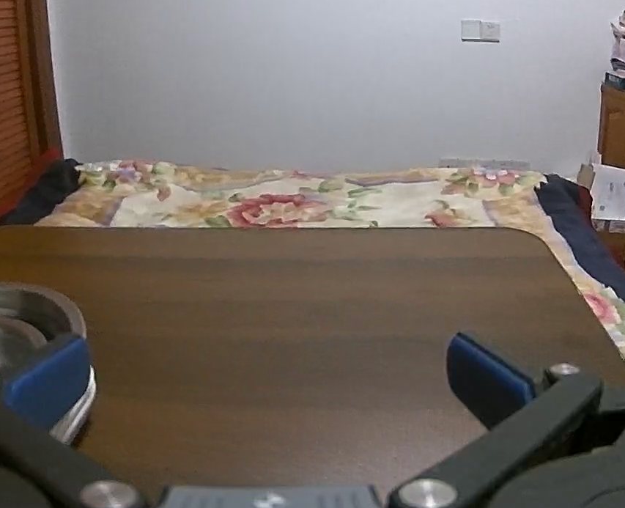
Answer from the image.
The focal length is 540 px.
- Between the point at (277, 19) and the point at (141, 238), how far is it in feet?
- 5.5 ft
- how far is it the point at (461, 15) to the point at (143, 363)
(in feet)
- 6.5 ft
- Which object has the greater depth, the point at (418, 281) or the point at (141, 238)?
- The point at (141, 238)
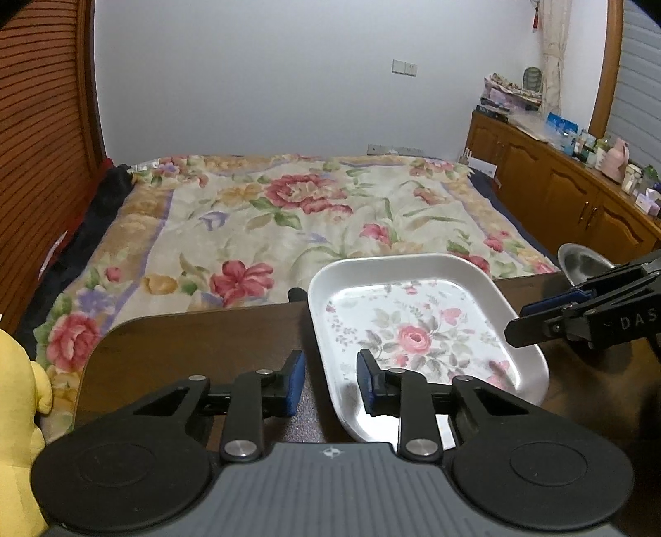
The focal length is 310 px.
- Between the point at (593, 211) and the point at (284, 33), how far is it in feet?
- 5.7 ft
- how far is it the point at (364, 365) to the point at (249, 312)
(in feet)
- 0.3 ft
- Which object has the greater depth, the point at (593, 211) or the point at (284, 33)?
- The point at (284, 33)
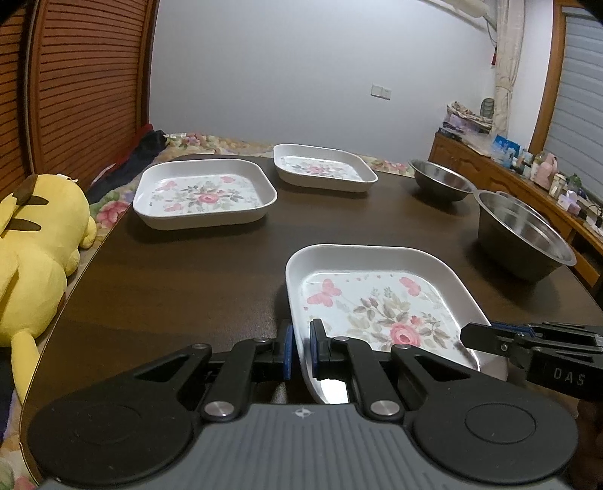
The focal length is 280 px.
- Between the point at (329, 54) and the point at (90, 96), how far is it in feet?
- 5.3 ft
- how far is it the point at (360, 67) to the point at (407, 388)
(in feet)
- 7.1 ft
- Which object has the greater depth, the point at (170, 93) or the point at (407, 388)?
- The point at (170, 93)
